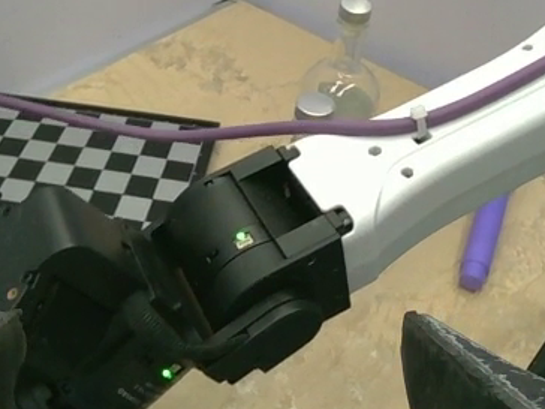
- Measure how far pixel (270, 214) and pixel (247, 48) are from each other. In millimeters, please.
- 787 mm
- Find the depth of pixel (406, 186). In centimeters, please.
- 28.2 cm
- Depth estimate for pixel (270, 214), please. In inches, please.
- 11.3 in
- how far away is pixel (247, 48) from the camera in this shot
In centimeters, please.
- 103.0 cm
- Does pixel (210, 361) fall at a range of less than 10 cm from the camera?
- No
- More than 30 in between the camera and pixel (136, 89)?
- Yes
